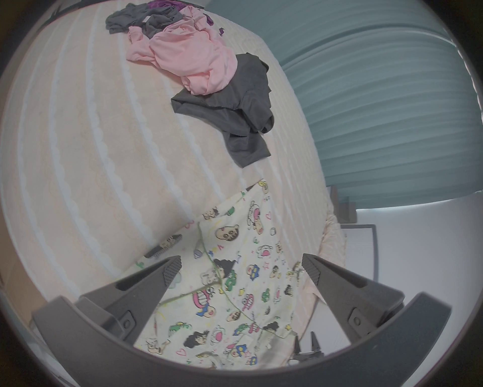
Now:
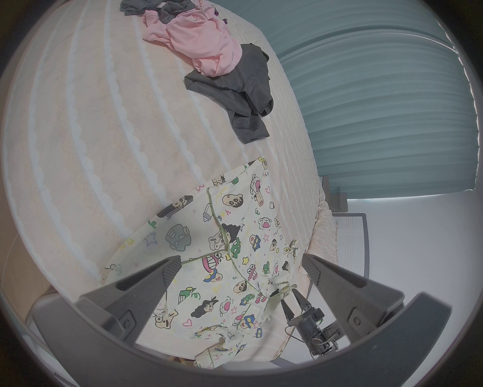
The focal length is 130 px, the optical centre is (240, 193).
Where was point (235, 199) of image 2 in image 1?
[230, 231]
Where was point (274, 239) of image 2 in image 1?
[275, 266]
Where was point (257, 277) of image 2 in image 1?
[253, 306]
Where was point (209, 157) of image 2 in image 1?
[199, 189]
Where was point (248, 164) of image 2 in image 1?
[246, 190]
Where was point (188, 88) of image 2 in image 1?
[176, 111]
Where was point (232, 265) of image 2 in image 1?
[226, 298]
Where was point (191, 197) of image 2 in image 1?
[179, 236]
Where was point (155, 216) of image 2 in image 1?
[143, 257]
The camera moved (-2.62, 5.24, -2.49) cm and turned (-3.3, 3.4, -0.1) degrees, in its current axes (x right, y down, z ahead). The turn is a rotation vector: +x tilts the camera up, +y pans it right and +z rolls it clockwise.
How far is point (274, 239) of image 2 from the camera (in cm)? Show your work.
In image 1: (275, 266)
Lens distortion: too large to triangulate
Depth by eye ≈ 41.5 cm
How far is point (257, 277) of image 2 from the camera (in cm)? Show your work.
In image 1: (253, 306)
Lens distortion: too large to triangulate
Depth by eye ≈ 34.0 cm
